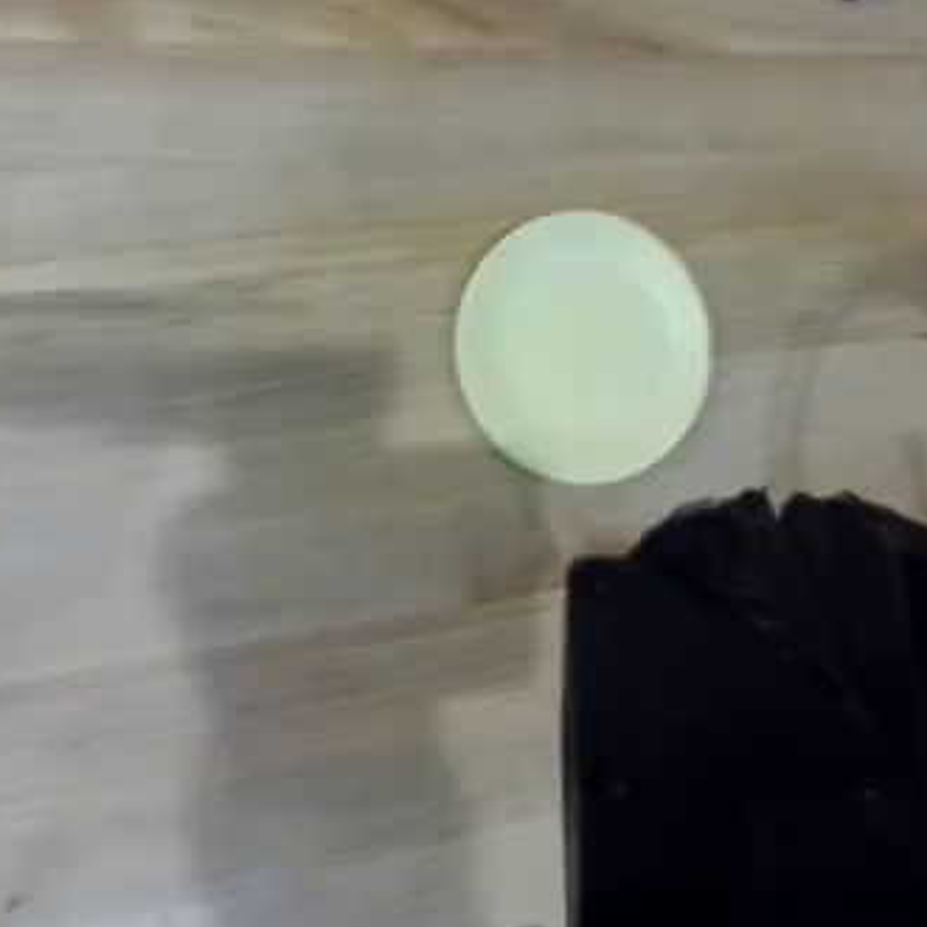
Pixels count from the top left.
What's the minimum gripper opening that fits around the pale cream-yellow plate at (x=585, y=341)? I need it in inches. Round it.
4 in
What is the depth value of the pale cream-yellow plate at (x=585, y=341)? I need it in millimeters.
437 mm
